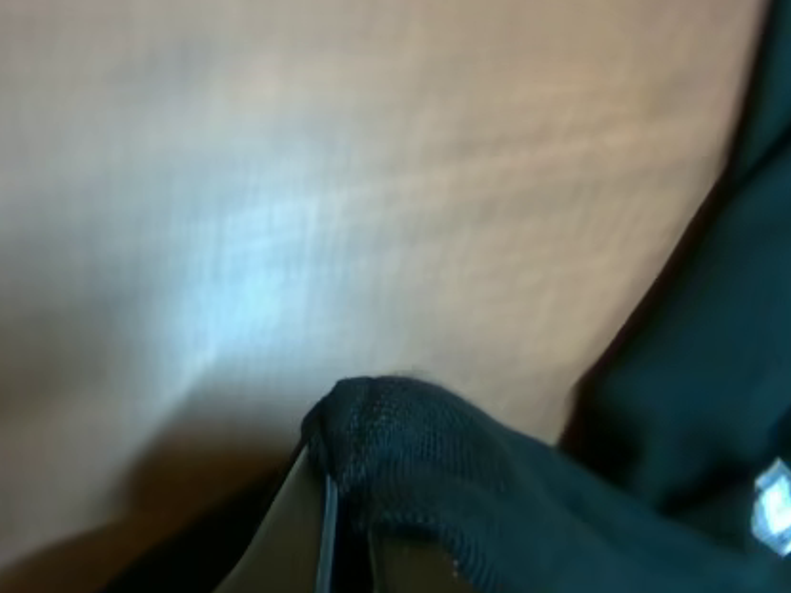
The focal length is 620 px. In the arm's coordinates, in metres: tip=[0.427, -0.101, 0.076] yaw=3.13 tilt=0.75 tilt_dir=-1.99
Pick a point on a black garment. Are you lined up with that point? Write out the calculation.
Black garment: pixel (784, 357)
Going straight down, the gripper lands at: (246, 441)
Offset right in the picture: about 0.174 m
Offset up in the picture: about 0.026 m
Picture right, in the arm's axes = (cos(yaw), sin(yaw)) = (cos(3.13), sin(3.13)) = (-1.000, 0.012)
Picture up, in the arm's axes = (-sin(yaw), cos(yaw)) = (-0.012, -1.000)
Move = offset right * picture right + offset up * picture up = 0.174 * (-1.000, 0.012) + 0.026 * (-0.012, -1.000) = (-0.174, -0.024) m
Target = tip + move = (0.427, -0.101) + (-0.174, -0.024) = (0.253, -0.125) m
Distance to move = sqrt((-0.174)^2 + (-0.024)^2) = 0.176 m
Lined up (within 0.02 m)? 0.176 >= 0.02, so no
